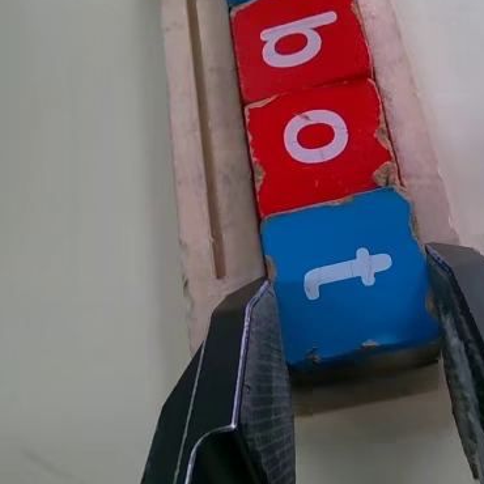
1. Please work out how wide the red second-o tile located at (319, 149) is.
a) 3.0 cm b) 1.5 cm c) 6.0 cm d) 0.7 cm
a
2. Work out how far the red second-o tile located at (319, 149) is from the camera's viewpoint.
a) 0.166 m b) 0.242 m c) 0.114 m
c
